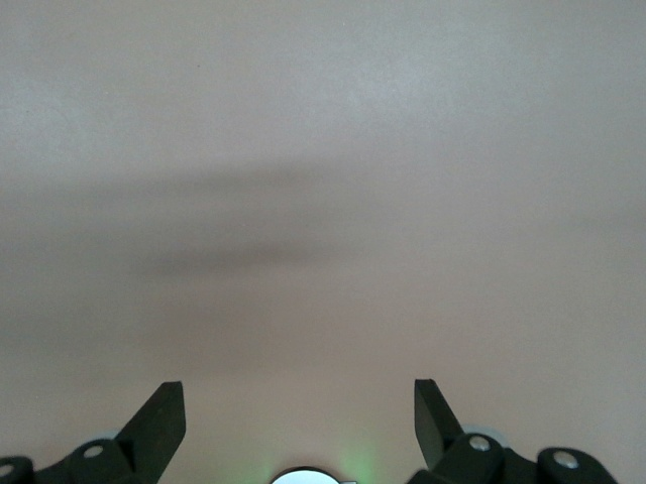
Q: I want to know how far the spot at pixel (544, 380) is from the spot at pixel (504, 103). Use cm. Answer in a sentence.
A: The real-world distance between the spot at pixel (544, 380) and the spot at pixel (504, 103) is approximately 45.3 centimeters.
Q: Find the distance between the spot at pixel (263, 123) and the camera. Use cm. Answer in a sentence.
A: The spot at pixel (263, 123) has a depth from the camera of 51.8 centimeters.
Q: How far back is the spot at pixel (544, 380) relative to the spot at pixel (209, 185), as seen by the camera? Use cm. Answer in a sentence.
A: Depth-wise, the spot at pixel (544, 380) exceeds the spot at pixel (209, 185) by 10.1 centimeters.
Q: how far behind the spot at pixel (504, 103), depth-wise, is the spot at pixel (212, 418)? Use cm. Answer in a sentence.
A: Compared with the spot at pixel (504, 103), the spot at pixel (212, 418) is farther from the lens by 15.7 centimeters.
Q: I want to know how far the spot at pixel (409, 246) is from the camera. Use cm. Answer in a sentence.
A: Measured from the camera, the spot at pixel (409, 246) is 57.2 centimeters away.
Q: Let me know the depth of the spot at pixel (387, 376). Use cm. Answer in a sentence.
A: The depth of the spot at pixel (387, 376) is 64.3 centimeters.
